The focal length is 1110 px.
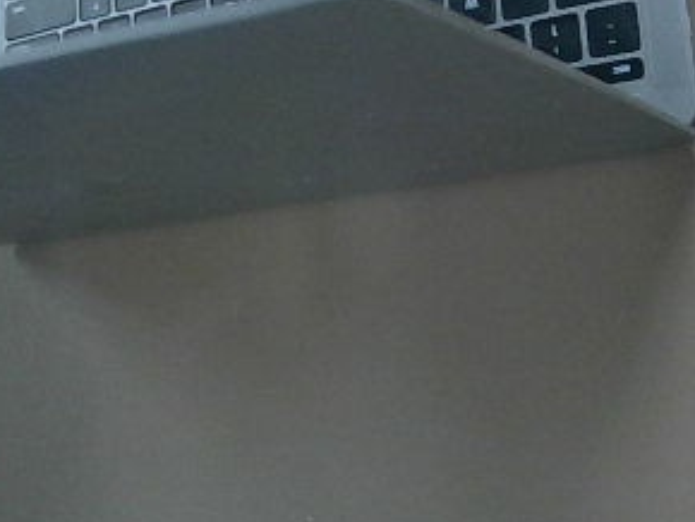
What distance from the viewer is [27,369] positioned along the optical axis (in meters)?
0.476

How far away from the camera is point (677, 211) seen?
34.0cm

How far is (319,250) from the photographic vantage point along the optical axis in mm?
406

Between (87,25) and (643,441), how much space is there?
10.83 inches

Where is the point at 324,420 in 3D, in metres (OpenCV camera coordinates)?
(-0.008, 0.056, 0.402)

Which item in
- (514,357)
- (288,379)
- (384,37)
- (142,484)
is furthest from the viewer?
(142,484)

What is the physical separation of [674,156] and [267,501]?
191mm

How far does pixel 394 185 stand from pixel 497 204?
0.116 ft

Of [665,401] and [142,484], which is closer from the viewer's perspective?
[665,401]

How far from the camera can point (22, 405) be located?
47.6cm

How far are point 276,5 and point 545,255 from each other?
0.716 ft

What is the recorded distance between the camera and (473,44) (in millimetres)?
188

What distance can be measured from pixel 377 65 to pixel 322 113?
0.137ft

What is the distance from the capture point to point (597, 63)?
345 mm

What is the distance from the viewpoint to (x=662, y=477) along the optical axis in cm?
34.0

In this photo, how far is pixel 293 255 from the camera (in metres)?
0.412

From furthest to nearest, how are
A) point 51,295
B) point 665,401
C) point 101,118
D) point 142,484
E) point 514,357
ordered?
point 51,295 → point 142,484 → point 514,357 → point 665,401 → point 101,118

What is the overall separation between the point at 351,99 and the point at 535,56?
1.61 inches

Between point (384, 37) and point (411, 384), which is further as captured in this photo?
point (411, 384)

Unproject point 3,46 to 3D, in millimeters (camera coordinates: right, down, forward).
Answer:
(-148, -93, 483)

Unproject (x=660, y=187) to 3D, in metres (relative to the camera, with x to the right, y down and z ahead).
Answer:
(0.099, -0.023, 0.343)

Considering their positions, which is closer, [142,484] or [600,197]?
[600,197]

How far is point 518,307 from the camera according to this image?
14.41 inches
